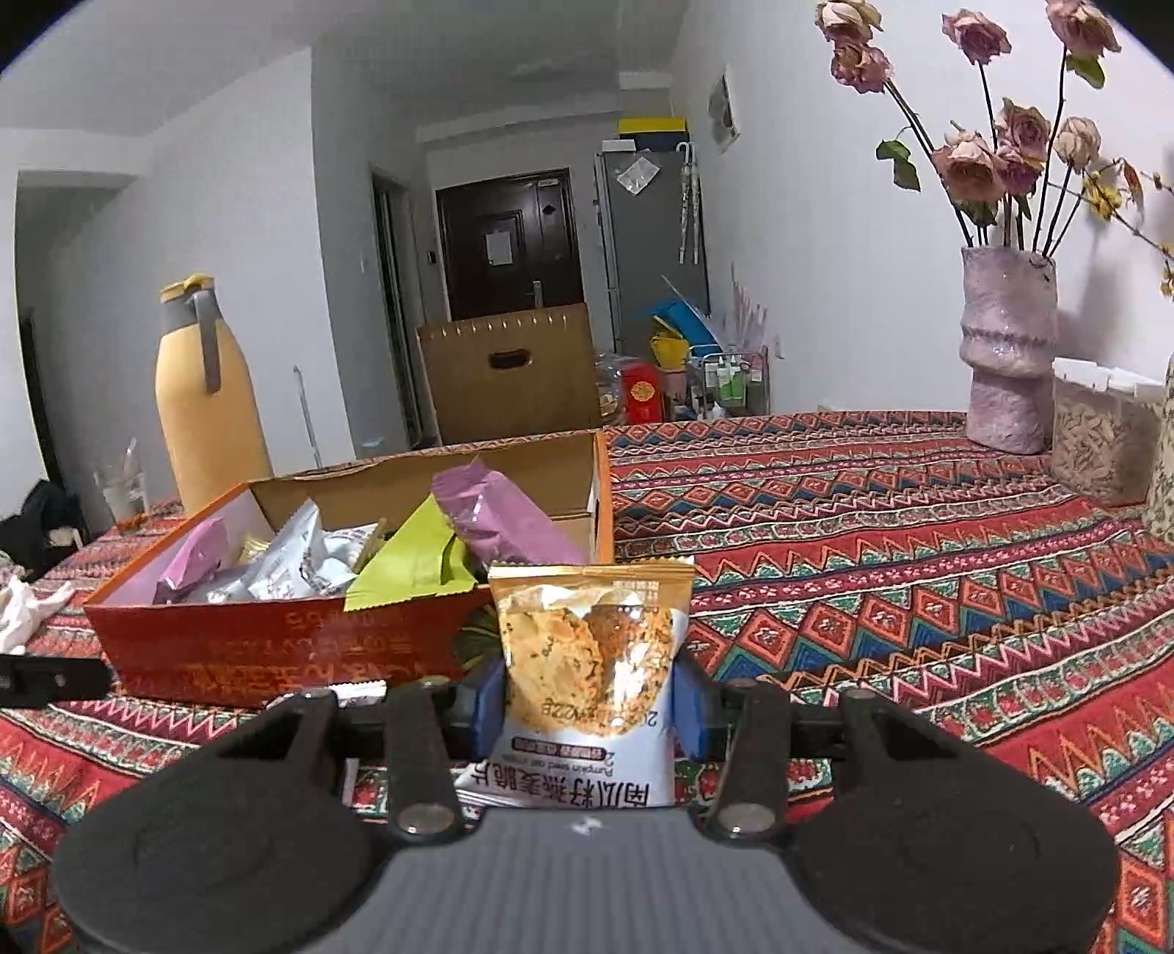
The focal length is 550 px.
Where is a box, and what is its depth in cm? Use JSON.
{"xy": [503, 376], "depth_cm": 117.5}
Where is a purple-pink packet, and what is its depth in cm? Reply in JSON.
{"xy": [495, 518], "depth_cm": 23.6}
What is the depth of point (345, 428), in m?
2.693
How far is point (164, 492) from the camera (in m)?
2.790
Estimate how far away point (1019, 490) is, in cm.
39.9
